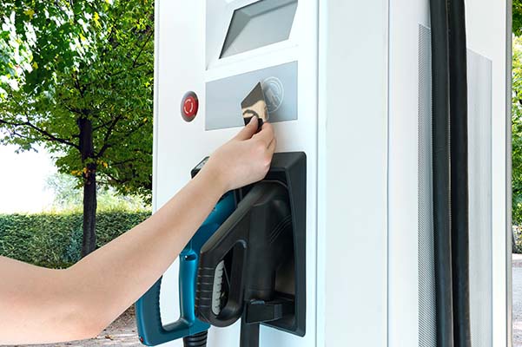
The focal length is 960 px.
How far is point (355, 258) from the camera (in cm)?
135.3
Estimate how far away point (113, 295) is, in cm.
113.8
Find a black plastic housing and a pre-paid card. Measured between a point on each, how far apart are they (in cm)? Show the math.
Black plastic housing: pixel (261, 252), depth ≈ 134.2 cm
Pre-paid card: pixel (255, 106), depth ≈ 140.8 cm
Offset across the image ≈ 21.1 cm
Depth offset = 140.8 − 134.2 = 6.6 cm
Straight-line distance = √(offset across the image² + depth offset²) = √(21.1² + 6.6²) = 22.1 cm
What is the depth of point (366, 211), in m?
1.371
